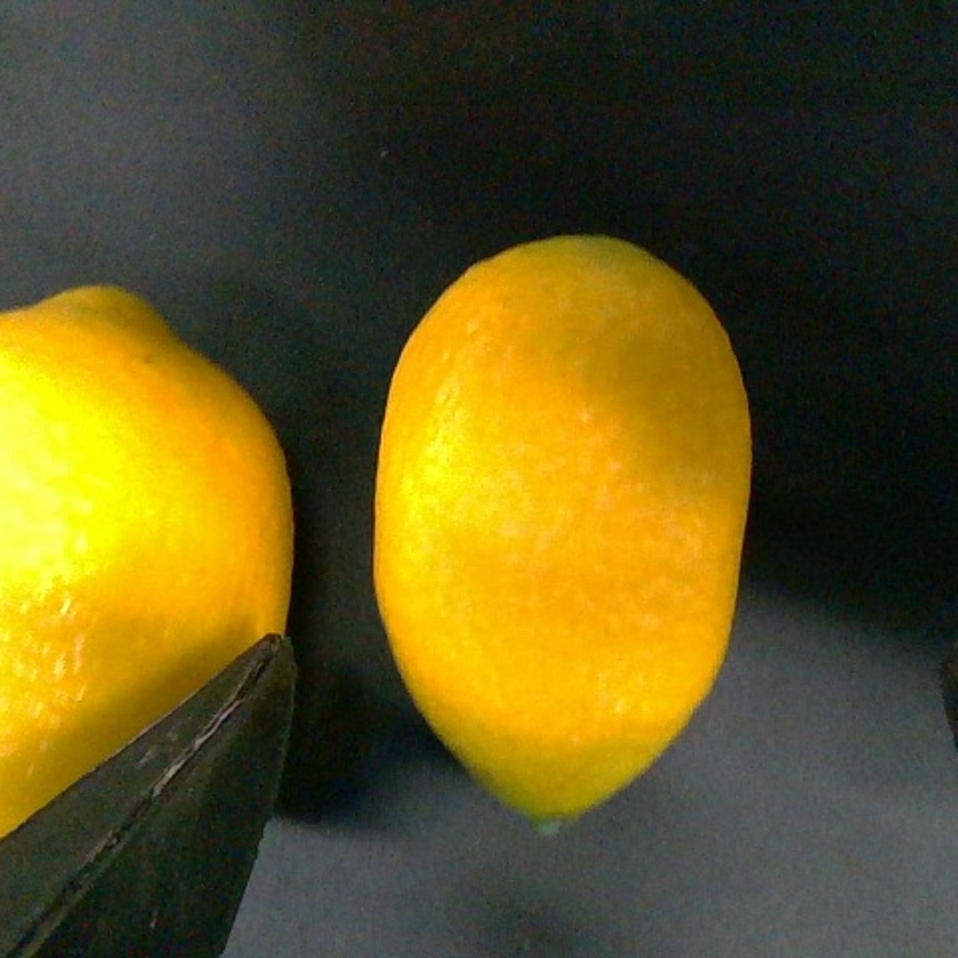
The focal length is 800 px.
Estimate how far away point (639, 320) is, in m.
0.100
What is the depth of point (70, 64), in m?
0.157
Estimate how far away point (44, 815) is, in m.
0.069
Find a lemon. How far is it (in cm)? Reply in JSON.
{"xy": [563, 519], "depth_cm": 9.4}
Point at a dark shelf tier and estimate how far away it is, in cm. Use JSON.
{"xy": [907, 240], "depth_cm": 14.5}
